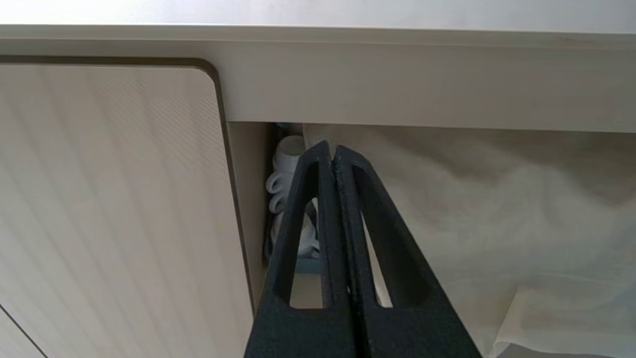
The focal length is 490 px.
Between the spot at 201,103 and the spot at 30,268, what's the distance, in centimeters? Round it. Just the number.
42
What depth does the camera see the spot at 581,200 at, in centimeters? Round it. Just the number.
69
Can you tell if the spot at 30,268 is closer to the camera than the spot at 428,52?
No.
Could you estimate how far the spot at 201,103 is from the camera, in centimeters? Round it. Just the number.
45
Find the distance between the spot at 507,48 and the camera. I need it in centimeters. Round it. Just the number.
41
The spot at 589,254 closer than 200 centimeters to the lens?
Yes.
